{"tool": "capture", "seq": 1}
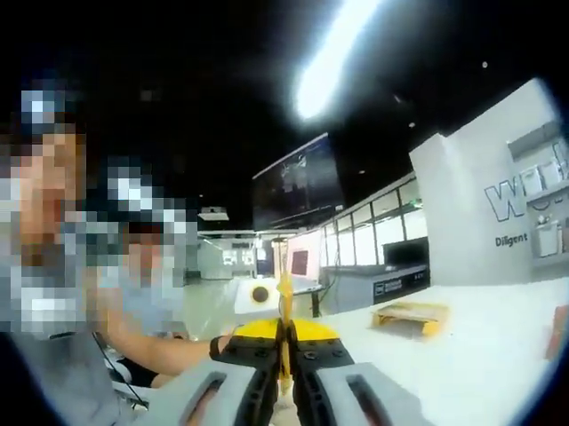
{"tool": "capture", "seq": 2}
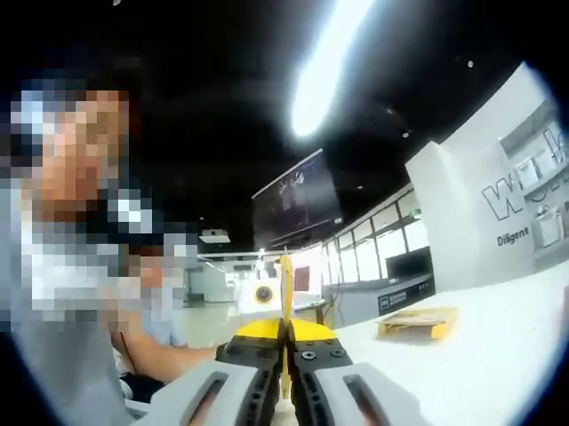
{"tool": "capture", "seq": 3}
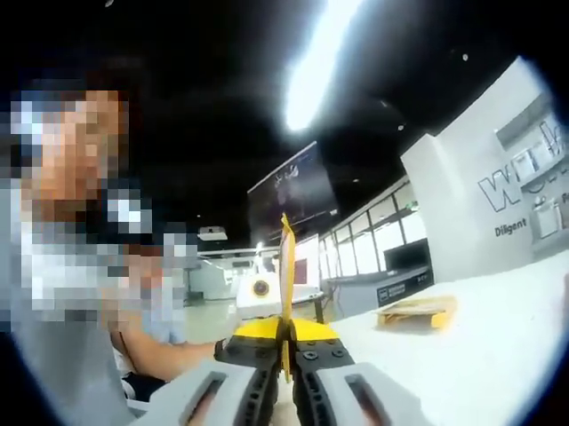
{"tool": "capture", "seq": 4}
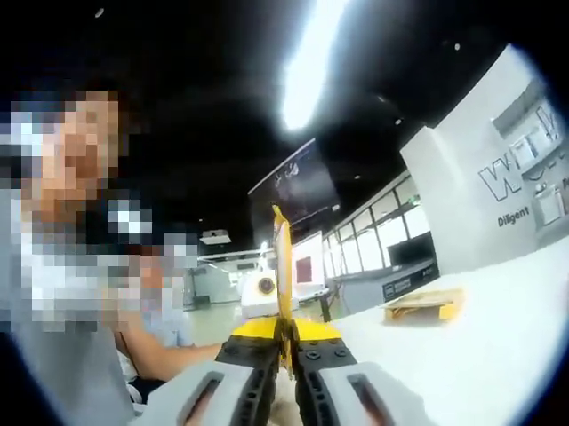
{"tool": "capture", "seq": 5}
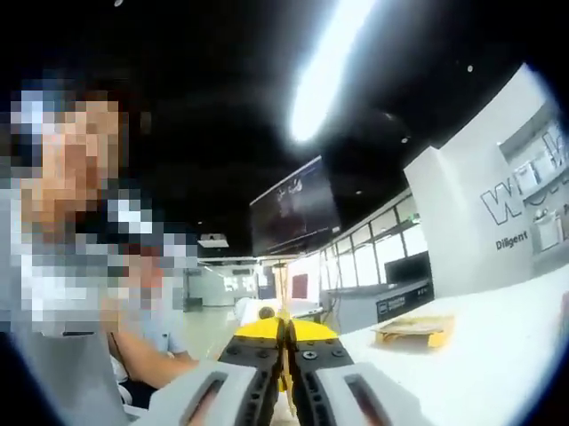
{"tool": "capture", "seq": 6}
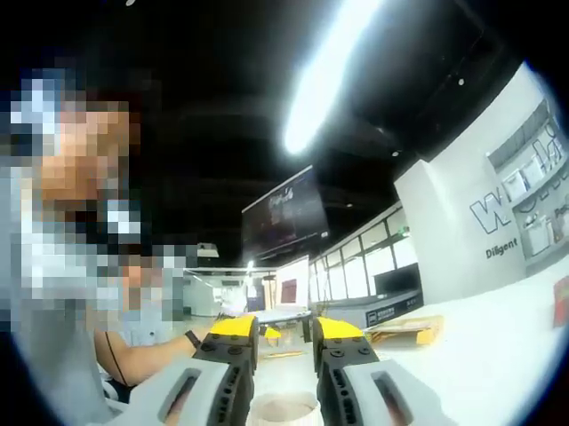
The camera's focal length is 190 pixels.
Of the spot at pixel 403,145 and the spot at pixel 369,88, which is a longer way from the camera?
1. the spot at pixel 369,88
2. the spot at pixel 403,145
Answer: 2
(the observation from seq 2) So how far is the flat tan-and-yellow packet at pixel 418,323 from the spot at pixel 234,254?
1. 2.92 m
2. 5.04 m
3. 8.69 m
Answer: 2
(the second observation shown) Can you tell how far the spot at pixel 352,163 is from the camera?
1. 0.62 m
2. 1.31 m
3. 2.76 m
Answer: 3
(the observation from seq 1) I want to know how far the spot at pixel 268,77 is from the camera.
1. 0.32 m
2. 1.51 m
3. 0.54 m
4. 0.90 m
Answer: 2
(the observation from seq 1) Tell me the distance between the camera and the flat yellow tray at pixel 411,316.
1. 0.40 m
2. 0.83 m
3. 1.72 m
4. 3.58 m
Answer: 1
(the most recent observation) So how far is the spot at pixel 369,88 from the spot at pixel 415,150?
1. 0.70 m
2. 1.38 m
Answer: 2
